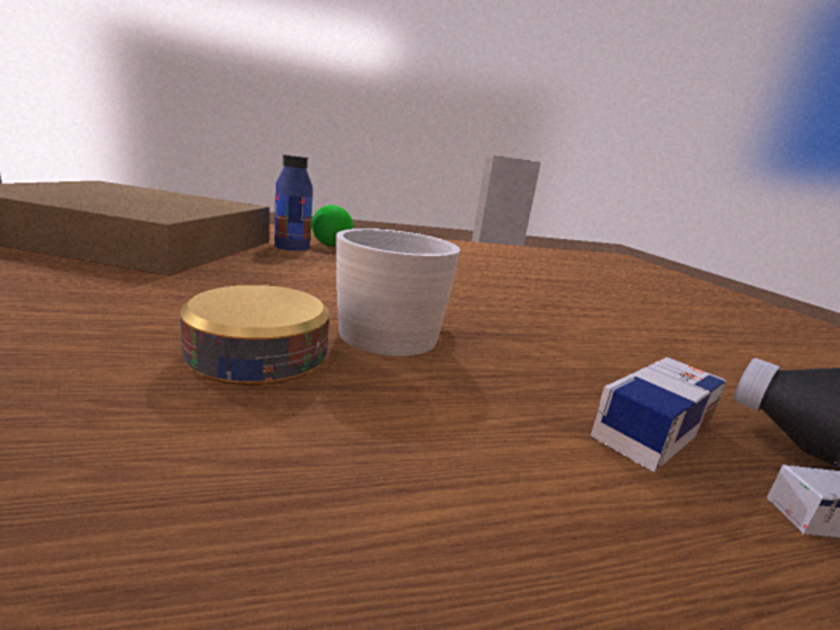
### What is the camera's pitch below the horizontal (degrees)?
19°

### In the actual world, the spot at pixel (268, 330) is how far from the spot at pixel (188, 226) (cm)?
24.8 cm

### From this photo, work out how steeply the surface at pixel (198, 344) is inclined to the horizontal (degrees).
90°

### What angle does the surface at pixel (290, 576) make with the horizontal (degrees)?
0°

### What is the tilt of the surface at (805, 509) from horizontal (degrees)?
90°

